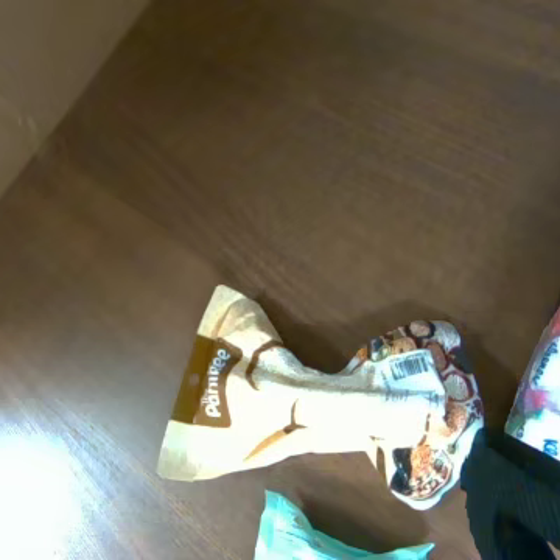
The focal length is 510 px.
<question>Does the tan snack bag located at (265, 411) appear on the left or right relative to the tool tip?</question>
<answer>right</answer>
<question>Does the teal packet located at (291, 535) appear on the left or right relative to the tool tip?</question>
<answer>right</answer>
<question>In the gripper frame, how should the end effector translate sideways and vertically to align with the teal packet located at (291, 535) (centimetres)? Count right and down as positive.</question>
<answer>4.9, 22.8</answer>
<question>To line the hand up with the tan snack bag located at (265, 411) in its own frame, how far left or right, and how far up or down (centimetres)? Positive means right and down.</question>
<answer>3.4, 16.9</answer>
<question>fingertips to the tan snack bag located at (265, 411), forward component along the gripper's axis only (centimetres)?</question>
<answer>21.2</answer>
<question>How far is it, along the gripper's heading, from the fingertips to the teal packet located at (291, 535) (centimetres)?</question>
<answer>15.6</answer>
